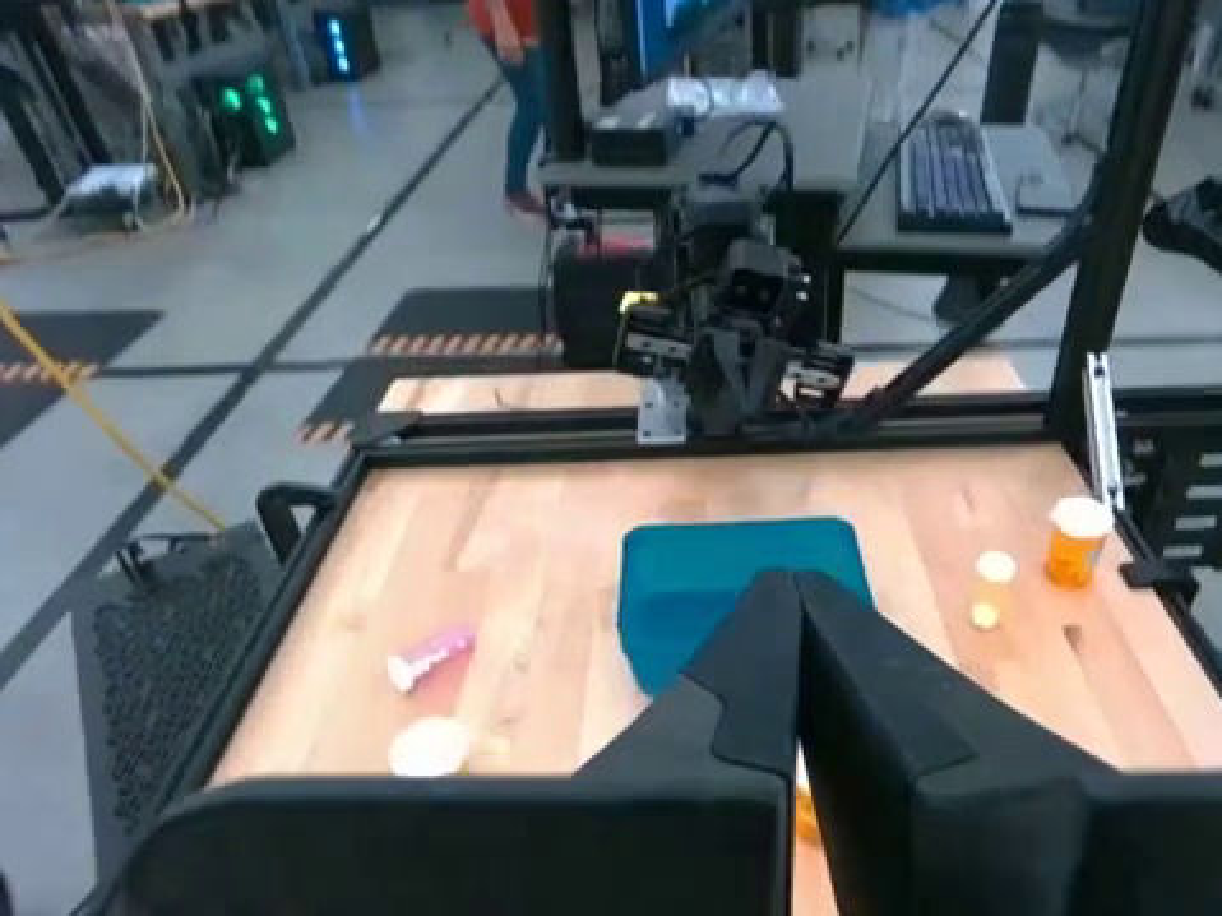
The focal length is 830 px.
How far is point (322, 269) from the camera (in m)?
3.385
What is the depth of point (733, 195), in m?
0.646
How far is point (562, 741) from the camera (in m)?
0.582
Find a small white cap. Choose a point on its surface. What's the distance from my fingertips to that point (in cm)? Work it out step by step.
Where the fingertips would meet: at (797, 611), depth ≈ 11.0 cm
Small white cap: at (434, 741), depth ≈ 50.5 cm
Forward = object depth − fingertip depth = 50.5 − 11.0 = 39.5 cm
Right of the fingertips ≈ -18.6 cm
Down from the fingertips ≈ 15.0 cm
Distance = √(forward² + right² + down²) = √(39.5² + (-18.6)² + 15.0²) = 46.2 cm
